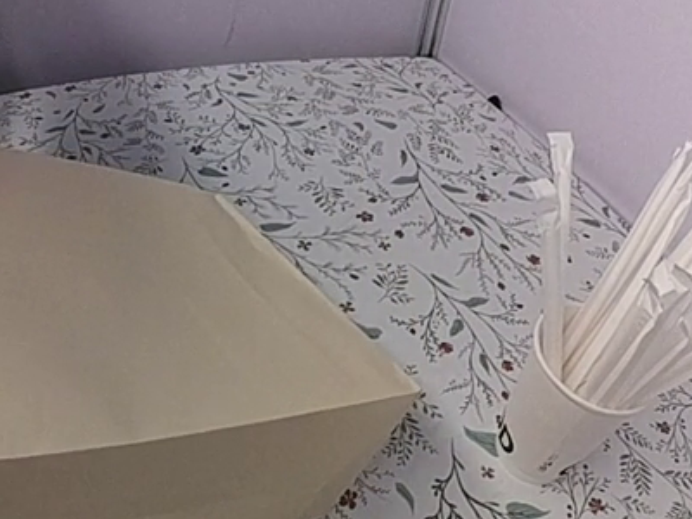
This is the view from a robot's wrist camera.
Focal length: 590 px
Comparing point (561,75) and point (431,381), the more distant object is point (561,75).
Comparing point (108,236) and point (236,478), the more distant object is point (108,236).
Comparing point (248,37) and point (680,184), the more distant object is point (248,37).
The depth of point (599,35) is 68 cm.
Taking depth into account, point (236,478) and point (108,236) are 13 cm apart.
